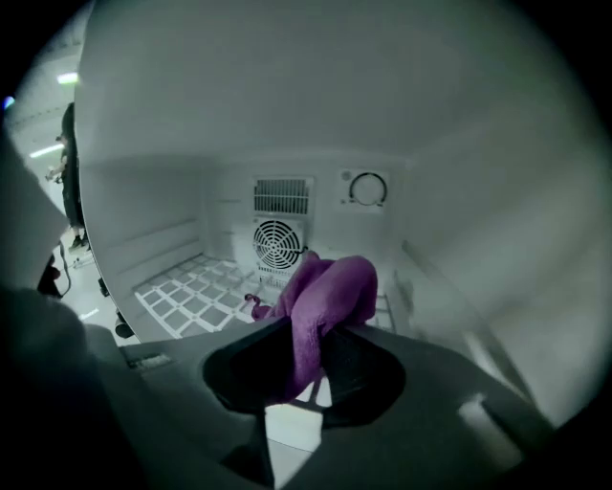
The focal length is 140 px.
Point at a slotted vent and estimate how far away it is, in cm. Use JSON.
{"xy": [274, 194], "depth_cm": 18.7}
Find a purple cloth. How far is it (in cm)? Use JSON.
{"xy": [317, 303], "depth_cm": 8.3}
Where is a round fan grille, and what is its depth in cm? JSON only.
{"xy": [274, 240], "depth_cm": 20.6}
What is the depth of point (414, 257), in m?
0.116
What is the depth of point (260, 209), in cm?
20.1
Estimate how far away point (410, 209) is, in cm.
12.6
